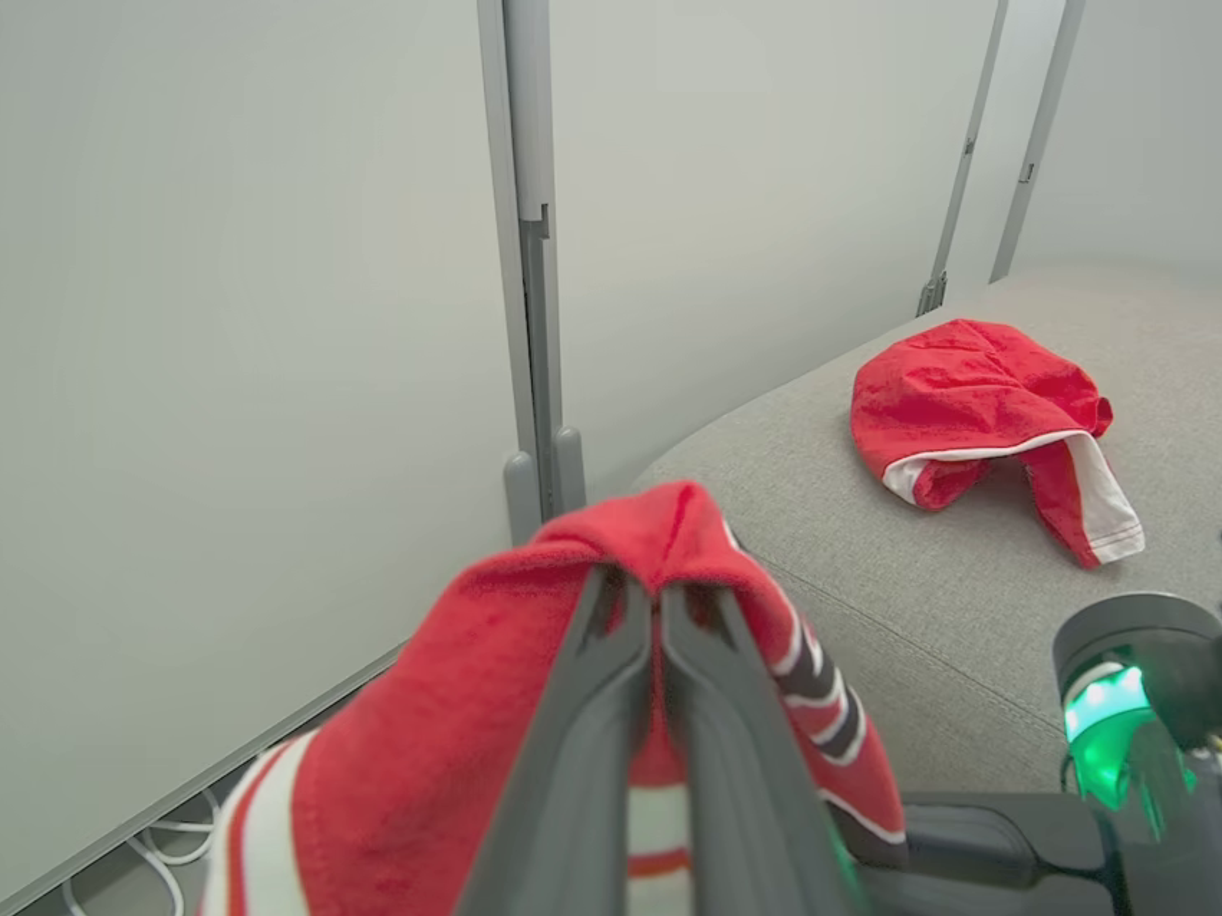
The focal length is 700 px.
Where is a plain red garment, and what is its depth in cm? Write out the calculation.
Pixel: (969, 396)
Edges: (858, 377), (1109, 468)
Size in the image = √((1109 - 858)² + (468 - 377)²) = 267 px
Real size ≈ 20.1 cm
Distance from the camera = focal length · real size / size in the image = 700 · 20.1 / 267 = 52.7 cm
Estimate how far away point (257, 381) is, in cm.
54.5
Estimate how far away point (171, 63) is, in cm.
42.5
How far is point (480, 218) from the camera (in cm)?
64.6
